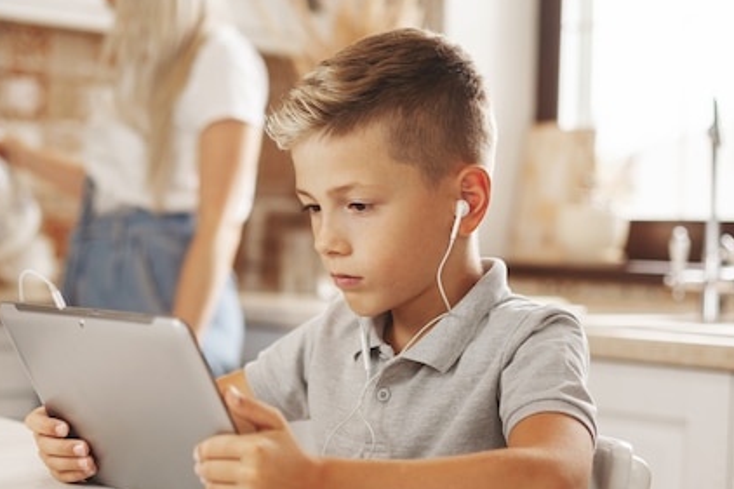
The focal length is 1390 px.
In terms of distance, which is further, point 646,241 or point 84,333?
point 646,241

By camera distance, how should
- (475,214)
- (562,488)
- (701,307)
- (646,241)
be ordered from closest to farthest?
1. (562,488)
2. (475,214)
3. (701,307)
4. (646,241)

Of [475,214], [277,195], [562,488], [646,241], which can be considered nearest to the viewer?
[562,488]

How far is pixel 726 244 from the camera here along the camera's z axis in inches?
103

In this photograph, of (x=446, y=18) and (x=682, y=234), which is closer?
(x=682, y=234)

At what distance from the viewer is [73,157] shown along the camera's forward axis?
3.31 metres

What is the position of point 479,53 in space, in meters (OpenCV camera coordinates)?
(0.26, -0.45, 3.25)

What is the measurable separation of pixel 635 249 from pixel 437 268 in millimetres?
1883

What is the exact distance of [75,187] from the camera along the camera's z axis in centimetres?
265

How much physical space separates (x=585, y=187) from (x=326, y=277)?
2.05 ft

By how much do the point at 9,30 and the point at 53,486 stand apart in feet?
7.71

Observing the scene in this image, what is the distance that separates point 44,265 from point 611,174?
1296mm

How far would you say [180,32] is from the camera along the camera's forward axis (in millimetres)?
2145

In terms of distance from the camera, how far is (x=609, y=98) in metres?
3.24

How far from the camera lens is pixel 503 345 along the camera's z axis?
1.21 m

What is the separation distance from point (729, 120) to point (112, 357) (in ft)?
7.11

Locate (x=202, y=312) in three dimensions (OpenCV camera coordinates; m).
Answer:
(-0.25, 0.10, 2.13)

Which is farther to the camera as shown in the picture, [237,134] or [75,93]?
[75,93]

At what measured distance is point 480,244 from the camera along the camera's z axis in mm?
3247

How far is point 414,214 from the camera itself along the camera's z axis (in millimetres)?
1246

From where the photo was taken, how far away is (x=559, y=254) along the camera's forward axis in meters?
3.09

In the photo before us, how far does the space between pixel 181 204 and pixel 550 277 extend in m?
1.10

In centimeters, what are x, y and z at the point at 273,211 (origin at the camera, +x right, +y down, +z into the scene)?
(-24, -9, 364)
